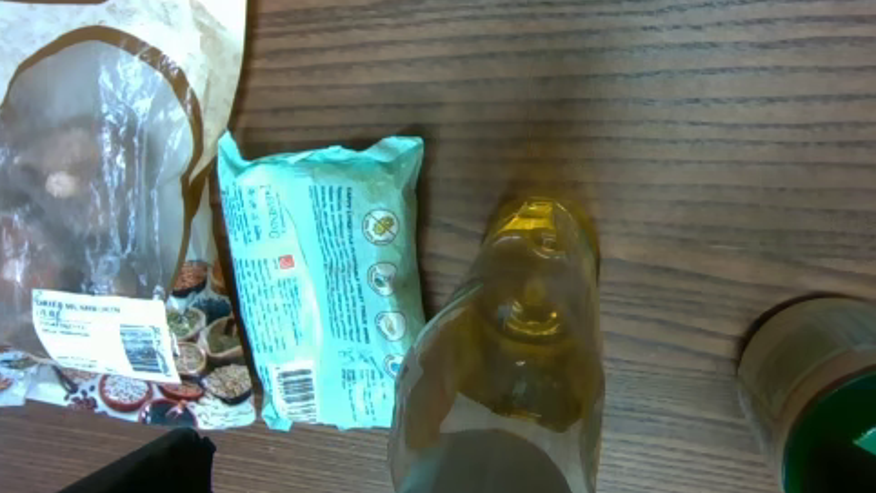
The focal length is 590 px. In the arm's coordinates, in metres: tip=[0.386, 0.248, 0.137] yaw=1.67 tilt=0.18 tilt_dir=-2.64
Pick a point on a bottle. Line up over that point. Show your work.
Bottle: at (500, 377)
Going straight down, the gripper lands at: (520, 464)
Error right in the picture ≈ -0.004 m
Error up in the picture ≈ 0.009 m
Picture right, in the arm's axes = (cos(yaw), sin(yaw)) = (cos(1.67), sin(1.67)) = (-0.099, 0.995)
Picture up, in the arm's axes = (-sin(yaw), cos(yaw)) = (-0.995, -0.099)
Move = error right × picture right + error up × picture up = -0.004 × (-0.099, 0.995) + 0.009 × (-0.995, -0.099) = (-0.009, -0.005) m
Goal = tip + move = (0.386, 0.248) + (-0.009, -0.005) = (0.377, 0.243) m
Length of the move = √((-0.009)² + (-0.005)²) = 0.010 m
Lined up before moving (within 0.02 m)? 0.010 < 0.02, so yes
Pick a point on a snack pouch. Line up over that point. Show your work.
Snack pouch: at (318, 204)
Going straight down, the gripper lands at: (520, 464)
Error right in the picture ≈ -0.080 m
Error up in the picture ≈ 0.019 m
Picture right, in the arm's axes = (cos(yaw), sin(yaw)) = (cos(1.67), sin(1.67)) = (-0.099, 0.995)
Picture up, in the arm's axes = (-sin(yaw), cos(yaw)) = (-0.995, -0.099)
Move = error right × picture right + error up × picture up = -0.080 × (-0.099, 0.995) + 0.019 × (-0.995, -0.099) = (-0.011, -0.081) m
Goal = tip + move = (0.386, 0.248) + (-0.011, -0.081) = (0.375, 0.167) m
Length of the move = √((-0.011)² + (-0.081)²) = 0.082 m
Lined up before moving (within 0.02 m)? 0.082 ≥ 0.02, so no
